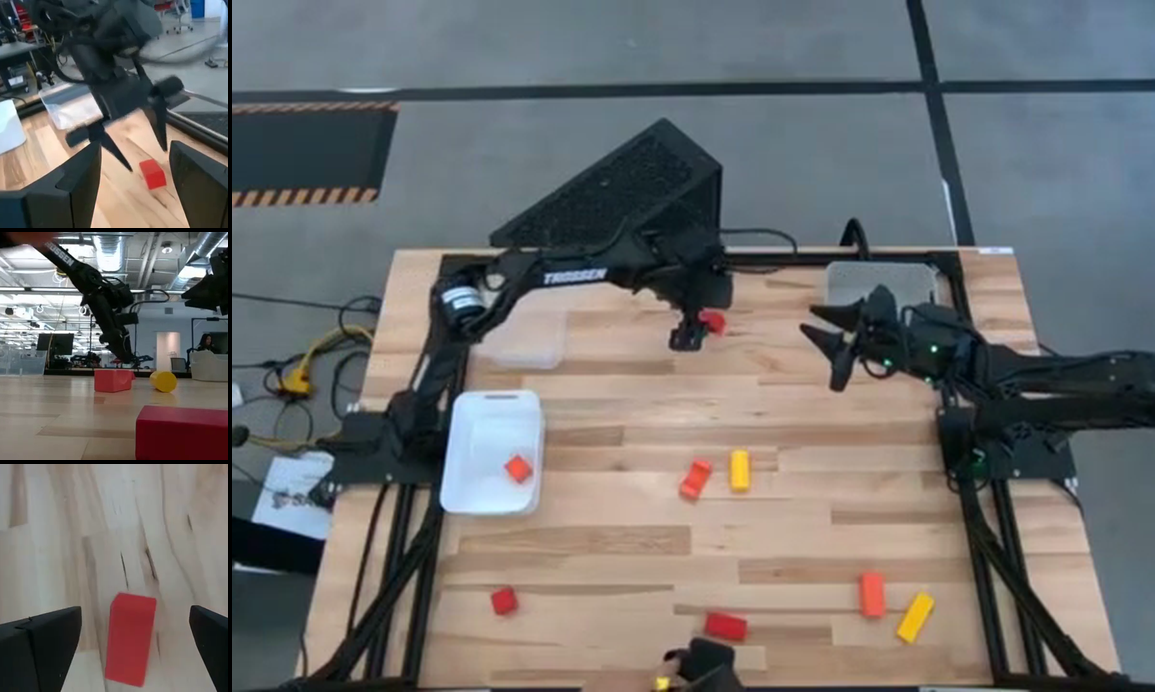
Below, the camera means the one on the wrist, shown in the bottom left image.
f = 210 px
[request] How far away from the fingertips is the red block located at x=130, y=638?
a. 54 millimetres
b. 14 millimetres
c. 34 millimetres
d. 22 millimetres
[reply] c
